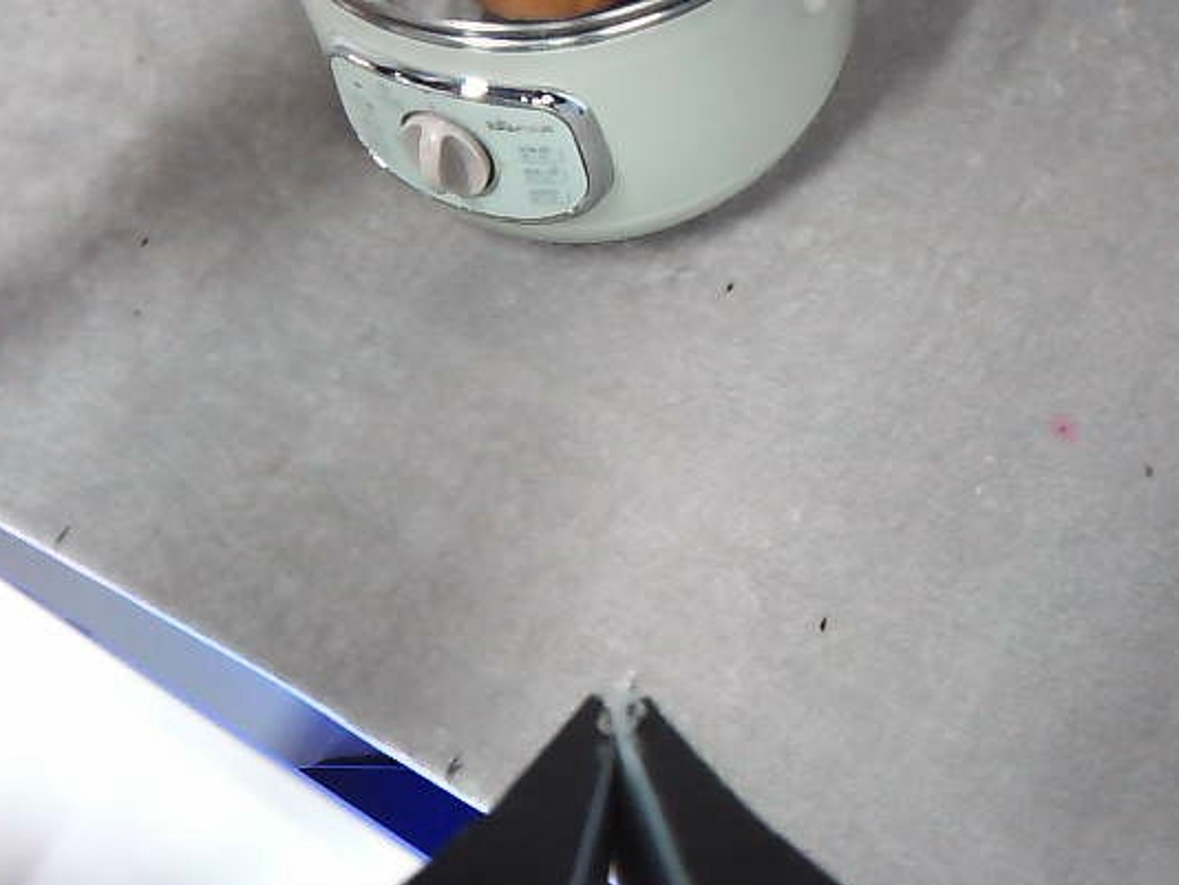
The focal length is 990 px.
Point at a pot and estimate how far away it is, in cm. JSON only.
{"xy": [676, 133], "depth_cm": 40.0}
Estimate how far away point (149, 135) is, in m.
0.536
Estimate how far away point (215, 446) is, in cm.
47.2
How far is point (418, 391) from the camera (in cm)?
46.9
